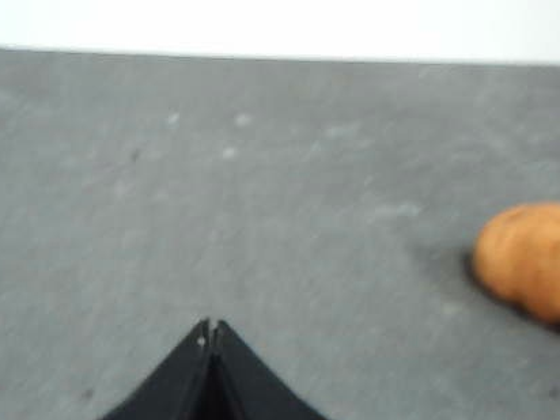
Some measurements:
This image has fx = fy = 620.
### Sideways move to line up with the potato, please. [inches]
right 6.8 inches

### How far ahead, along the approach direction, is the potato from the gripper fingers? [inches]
6.7 inches

